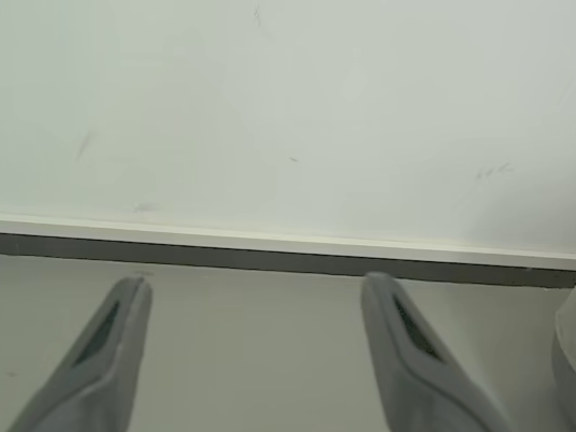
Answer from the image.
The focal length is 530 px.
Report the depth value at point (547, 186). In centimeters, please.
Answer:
about 82.5 cm
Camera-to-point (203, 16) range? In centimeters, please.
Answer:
about 61.6 cm
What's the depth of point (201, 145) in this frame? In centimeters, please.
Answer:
about 70.8 cm
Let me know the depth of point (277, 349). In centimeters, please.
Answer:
about 71.3 cm
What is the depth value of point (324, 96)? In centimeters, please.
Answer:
about 69.3 cm
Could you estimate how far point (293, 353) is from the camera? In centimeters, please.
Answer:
about 71.5 cm
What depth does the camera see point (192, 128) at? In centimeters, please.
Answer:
about 69.4 cm
